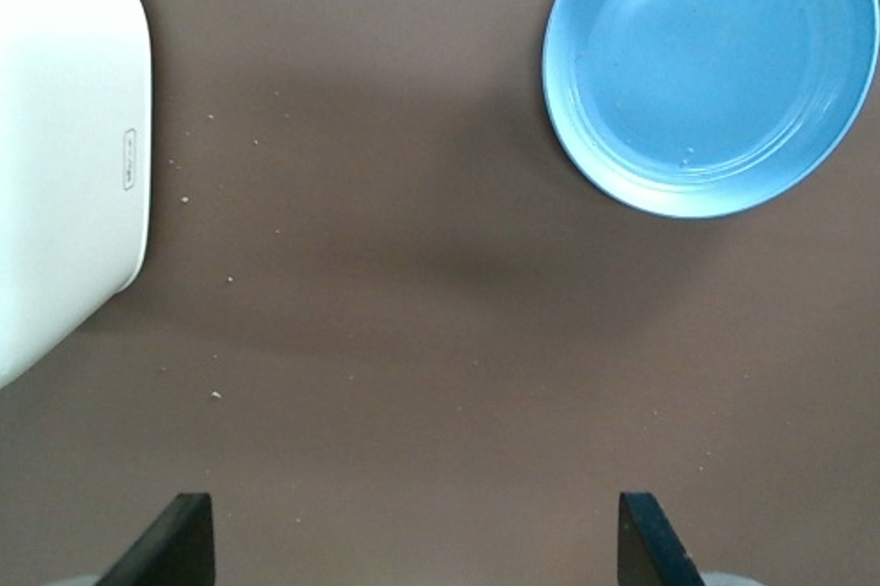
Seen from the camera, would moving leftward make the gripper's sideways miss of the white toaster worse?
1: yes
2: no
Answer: 2
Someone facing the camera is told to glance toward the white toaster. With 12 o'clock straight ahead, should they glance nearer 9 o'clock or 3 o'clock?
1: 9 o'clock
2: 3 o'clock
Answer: 2
